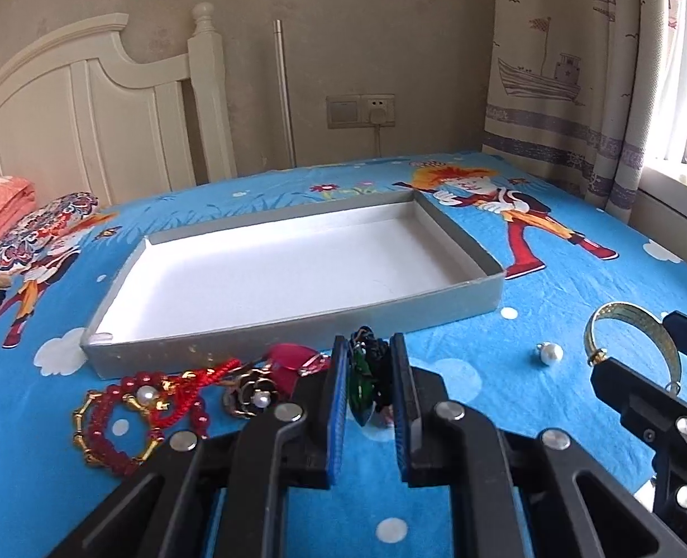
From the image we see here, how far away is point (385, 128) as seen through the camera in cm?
84.9

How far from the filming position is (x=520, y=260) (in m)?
0.283

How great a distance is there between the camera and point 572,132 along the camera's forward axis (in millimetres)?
503

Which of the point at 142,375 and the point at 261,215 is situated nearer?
the point at 142,375

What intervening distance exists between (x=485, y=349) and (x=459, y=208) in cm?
23.3

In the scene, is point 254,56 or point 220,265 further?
point 254,56

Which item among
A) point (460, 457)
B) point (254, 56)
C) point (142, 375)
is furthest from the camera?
point (254, 56)

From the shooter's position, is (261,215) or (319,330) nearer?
(319,330)

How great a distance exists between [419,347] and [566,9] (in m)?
0.674

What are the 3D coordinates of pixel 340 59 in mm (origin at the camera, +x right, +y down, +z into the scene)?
(-17, -556, 750)

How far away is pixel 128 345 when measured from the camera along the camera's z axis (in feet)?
0.596

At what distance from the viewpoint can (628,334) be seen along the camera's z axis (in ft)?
0.608

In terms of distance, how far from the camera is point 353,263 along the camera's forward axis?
0.295m

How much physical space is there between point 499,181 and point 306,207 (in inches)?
12.09

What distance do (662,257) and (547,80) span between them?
416mm

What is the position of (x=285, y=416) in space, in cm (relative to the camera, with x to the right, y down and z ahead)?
(-1.4, 3.2, 7.5)

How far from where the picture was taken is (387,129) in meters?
0.851

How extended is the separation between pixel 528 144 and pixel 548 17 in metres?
0.272

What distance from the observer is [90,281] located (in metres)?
0.316

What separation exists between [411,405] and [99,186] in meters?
1.165

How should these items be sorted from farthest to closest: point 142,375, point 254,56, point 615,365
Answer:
1. point 254,56
2. point 142,375
3. point 615,365

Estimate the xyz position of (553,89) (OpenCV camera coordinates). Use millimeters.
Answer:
(388, -352, 483)

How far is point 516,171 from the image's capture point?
51.7 centimetres
